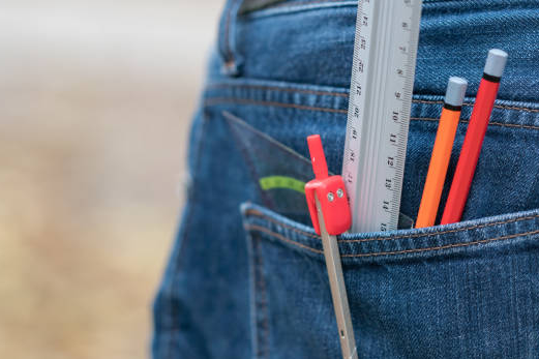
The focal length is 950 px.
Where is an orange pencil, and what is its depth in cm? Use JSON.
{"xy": [442, 151], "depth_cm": 41.5}
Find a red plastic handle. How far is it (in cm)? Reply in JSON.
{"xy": [327, 193], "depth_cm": 42.9}
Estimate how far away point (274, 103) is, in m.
0.50
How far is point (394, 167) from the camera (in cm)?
42.4
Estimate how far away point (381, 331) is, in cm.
44.3
